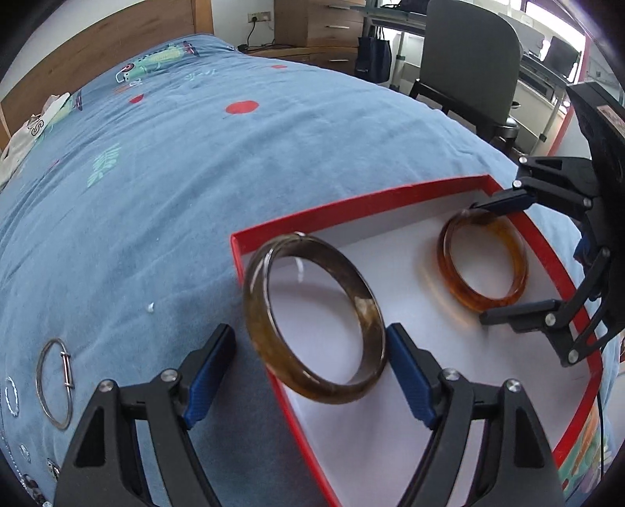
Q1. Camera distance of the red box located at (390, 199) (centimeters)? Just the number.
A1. 13.0

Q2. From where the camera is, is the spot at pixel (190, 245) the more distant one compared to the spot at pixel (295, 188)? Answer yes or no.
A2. No.

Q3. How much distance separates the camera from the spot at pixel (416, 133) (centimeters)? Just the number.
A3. 22.2

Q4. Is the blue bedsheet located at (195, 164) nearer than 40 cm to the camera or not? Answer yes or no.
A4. Yes.

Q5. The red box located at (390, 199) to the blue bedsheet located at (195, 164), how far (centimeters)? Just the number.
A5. 16.8

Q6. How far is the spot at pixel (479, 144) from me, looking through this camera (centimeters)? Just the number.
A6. 24.4

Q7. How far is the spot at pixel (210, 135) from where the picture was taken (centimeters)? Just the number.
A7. 21.5

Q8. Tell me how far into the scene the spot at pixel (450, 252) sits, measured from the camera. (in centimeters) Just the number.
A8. 13.4

